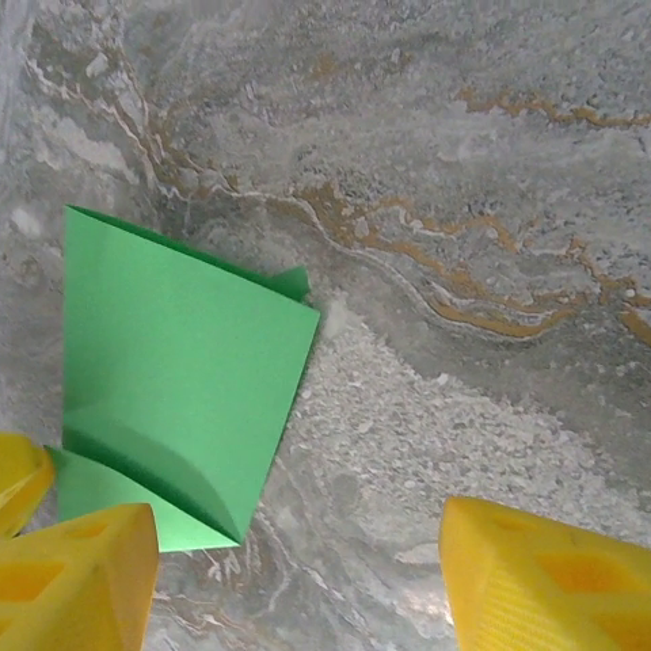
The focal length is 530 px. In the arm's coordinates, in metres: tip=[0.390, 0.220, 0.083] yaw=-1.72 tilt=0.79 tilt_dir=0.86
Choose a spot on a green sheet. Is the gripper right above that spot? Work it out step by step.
Green sheet: at (187, 345)
Where the gripper would land: (453, 444)
Error right in the picture ≈ -0.093 m
Error up in the picture ≈ 0.024 m
Picture right, in the arm's axes = (cos(yaw), sin(yaw)) = (cos(-1.72), sin(-1.72)) = (-0.149, -0.989)
Picture up, in the arm's axes = (-sin(yaw), cos(yaw)) = (0.989, -0.149)
Move = error right × picture right + error up × picture up = -0.093 × (-0.149, -0.989) + 0.024 × (0.989, -0.149) = (0.038, 0.088) m
Target = tip + move = (0.390, 0.220) + (0.038, 0.088) = (0.428, 0.308) m
Distance to move = √(0.038² + 0.088²) = 0.096 m
Lined up (within 0.02 m)? 0.096 ≥ 0.02, so no
